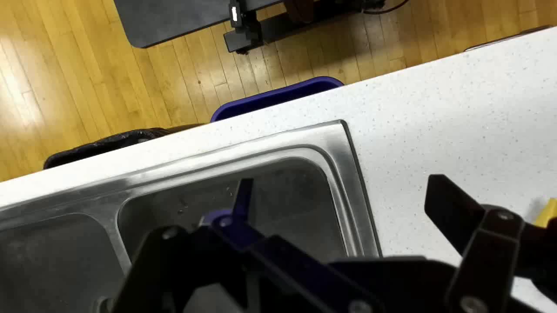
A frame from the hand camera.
depth to the surface at [512, 168]: 43 centimetres
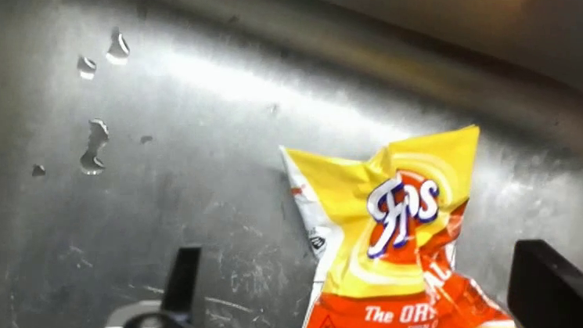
depth to the packet at [397, 239]: 32 centimetres
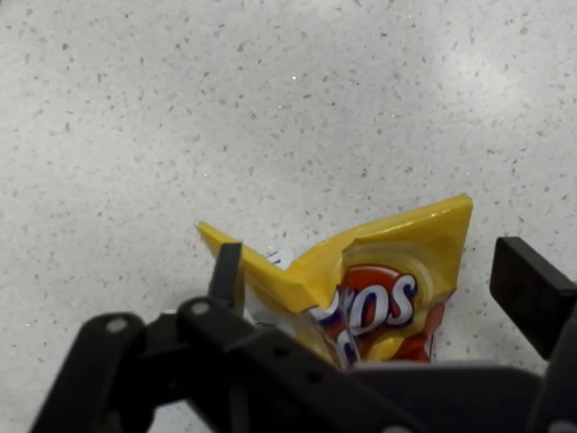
depth to the packet at [385, 297]: 19 centimetres
